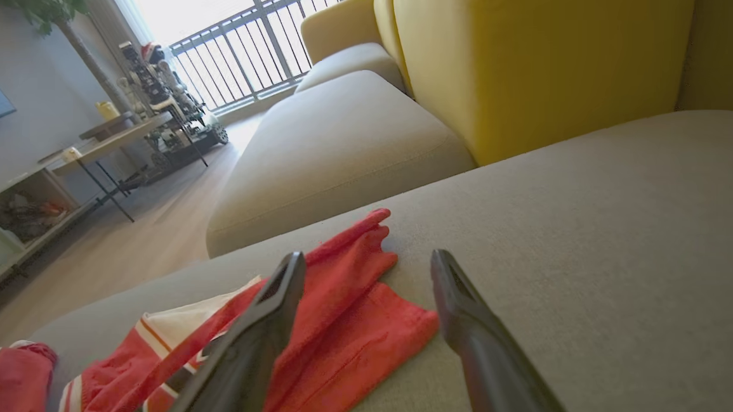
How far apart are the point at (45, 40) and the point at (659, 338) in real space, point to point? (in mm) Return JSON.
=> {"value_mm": 3988}
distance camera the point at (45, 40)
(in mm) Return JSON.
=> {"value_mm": 2547}
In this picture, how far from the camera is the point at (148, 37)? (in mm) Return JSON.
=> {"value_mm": 3283}
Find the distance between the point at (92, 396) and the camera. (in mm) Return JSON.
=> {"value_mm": 226}
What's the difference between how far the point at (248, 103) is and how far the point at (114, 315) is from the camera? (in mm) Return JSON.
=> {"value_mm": 3358}
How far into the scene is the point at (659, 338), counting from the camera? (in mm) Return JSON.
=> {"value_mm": 158}
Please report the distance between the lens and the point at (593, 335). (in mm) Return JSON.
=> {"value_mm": 170}
